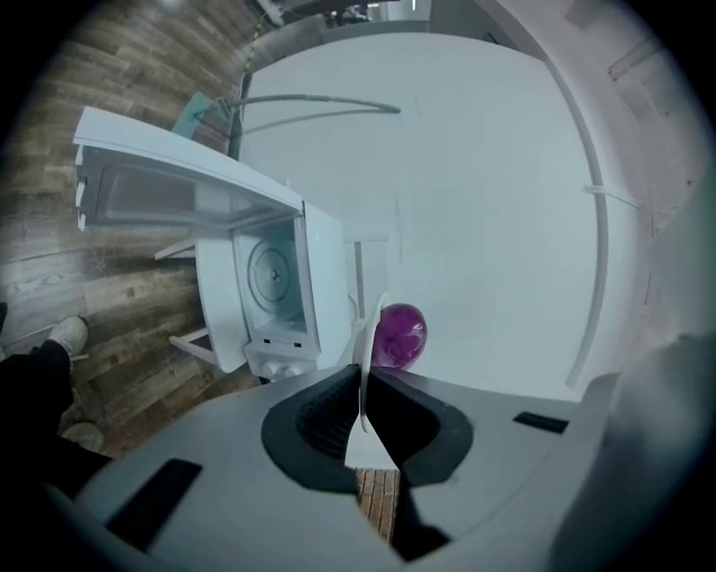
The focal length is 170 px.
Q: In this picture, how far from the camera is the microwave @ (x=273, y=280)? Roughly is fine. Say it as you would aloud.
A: fifty-one centimetres
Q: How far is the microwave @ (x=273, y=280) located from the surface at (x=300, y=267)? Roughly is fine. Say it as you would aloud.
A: twenty-one centimetres
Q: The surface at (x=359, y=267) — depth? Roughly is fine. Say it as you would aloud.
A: sixty-four centimetres
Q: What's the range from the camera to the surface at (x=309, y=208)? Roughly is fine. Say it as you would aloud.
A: thirty-five centimetres
